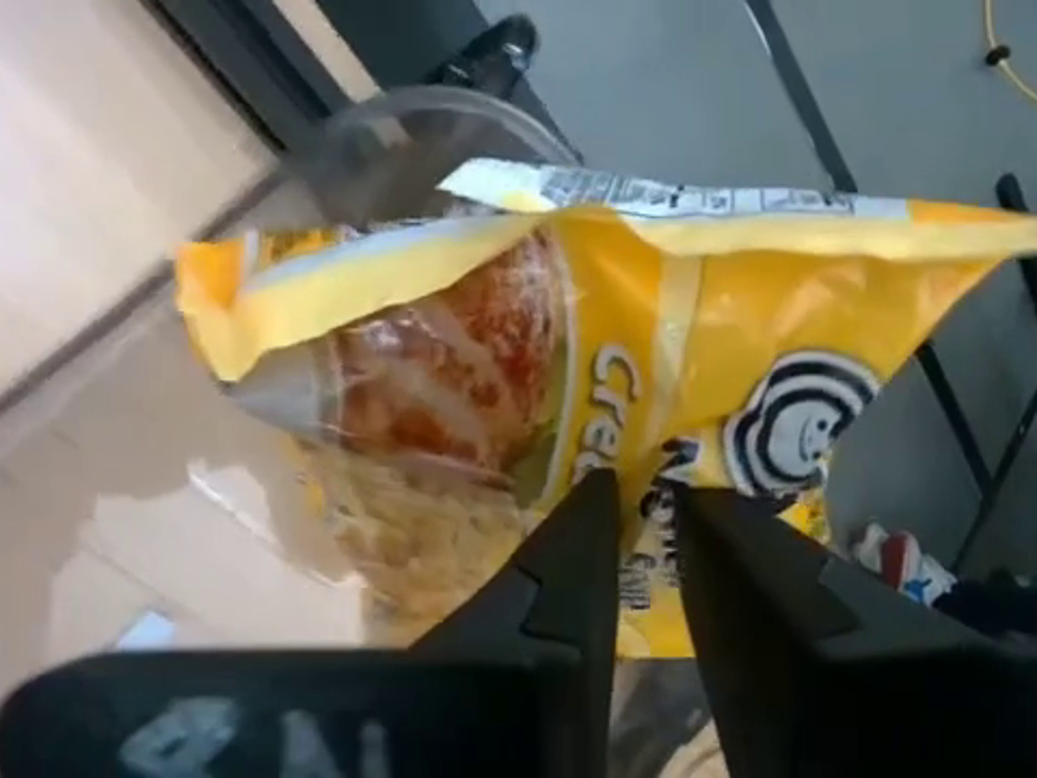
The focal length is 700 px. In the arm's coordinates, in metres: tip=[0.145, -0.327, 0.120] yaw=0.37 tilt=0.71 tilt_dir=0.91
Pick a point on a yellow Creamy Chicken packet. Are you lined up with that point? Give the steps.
Yellow Creamy Chicken packet: at (625, 370)
Where the gripper would land if it went straight down: (370, 441)
Gap right in the image ≈ -0.012 m, after correcting for the viewing angle (in raw pixels, the point is right of the landing spot)
Gap up in the image ≈ 0.021 m
Image right, in the arm's axes = (cos(yaw), sin(yaw)) = (cos(0.37), sin(0.37)) = (0.932, 0.362)
Image up, in the arm's axes = (-sin(yaw), cos(yaw)) = (-0.362, 0.932)
Move = gap right × image right + gap up × image up = -0.012 × (0.932, 0.362) + 0.021 × (-0.362, 0.932) = (-0.019, 0.015) m
Goal = tip + move = (0.145, -0.327) + (-0.019, 0.015) = (0.126, -0.312) m
Length of the move = √((-0.019)² + 0.015²) = 0.024 m
Lined up (within 0.02 m)? 0.024 ≥ 0.02, so no
